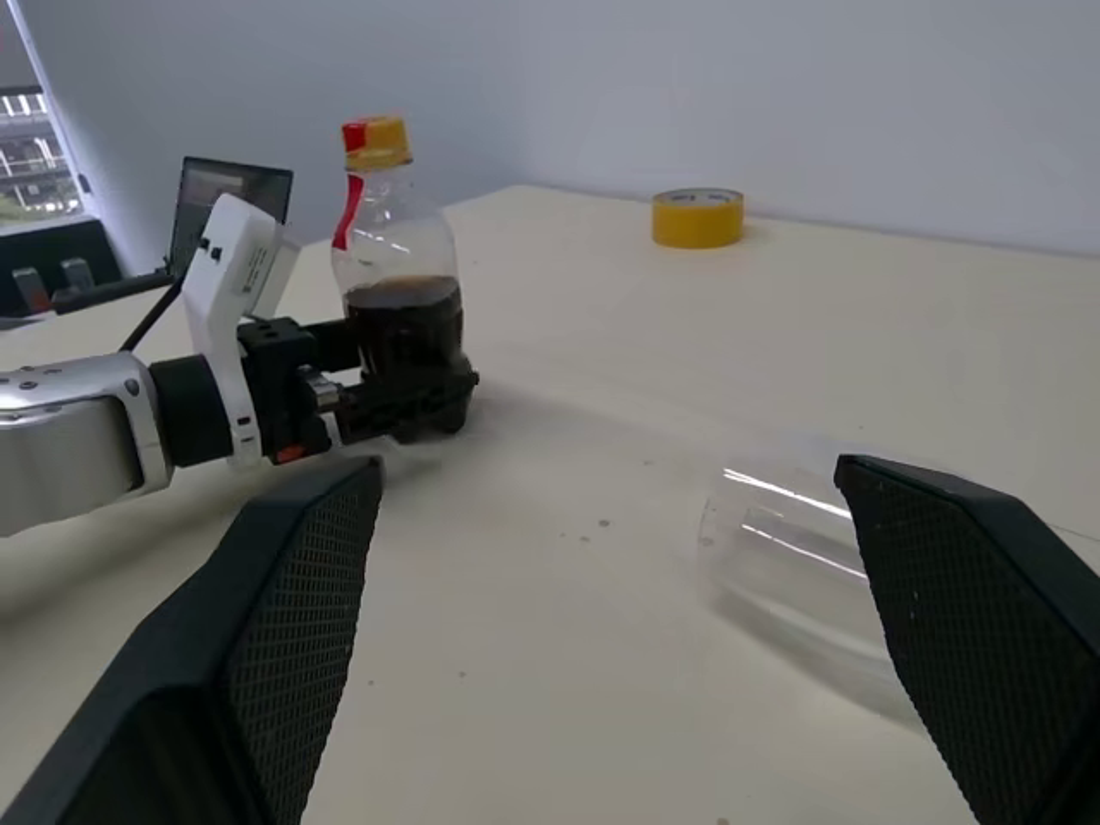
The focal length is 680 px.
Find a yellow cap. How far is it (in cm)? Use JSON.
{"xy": [375, 141], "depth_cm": 30.4}
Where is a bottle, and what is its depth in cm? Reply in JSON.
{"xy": [396, 262], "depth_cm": 32.1}
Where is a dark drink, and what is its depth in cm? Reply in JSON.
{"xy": [406, 318], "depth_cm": 32.3}
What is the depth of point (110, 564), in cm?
28.4
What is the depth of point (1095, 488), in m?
0.28
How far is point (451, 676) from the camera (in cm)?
22.6
